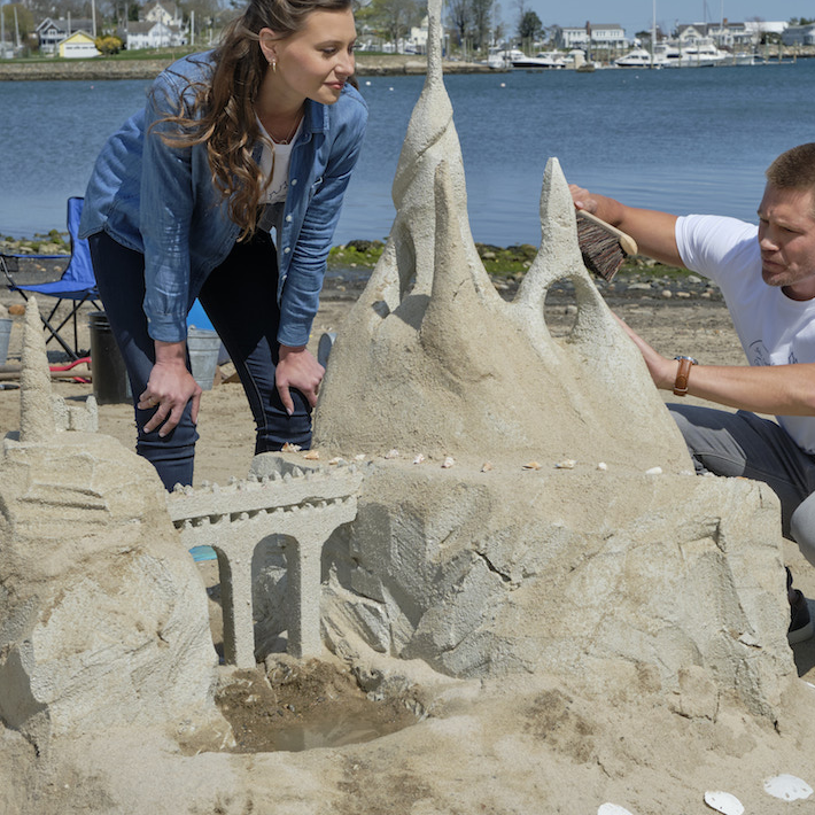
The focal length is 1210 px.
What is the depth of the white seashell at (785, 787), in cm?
338.3
